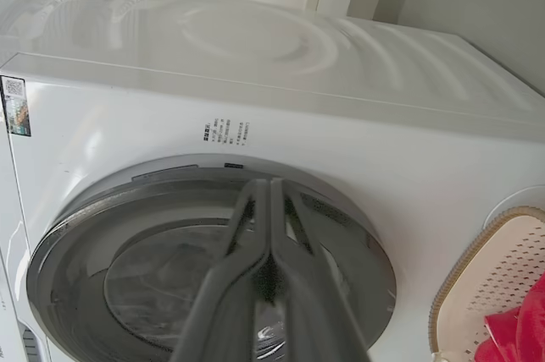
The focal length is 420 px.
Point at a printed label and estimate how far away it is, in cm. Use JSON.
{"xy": [14, 101], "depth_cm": 43.6}
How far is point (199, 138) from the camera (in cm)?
46.7
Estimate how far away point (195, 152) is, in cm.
47.8
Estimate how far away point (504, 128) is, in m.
0.497
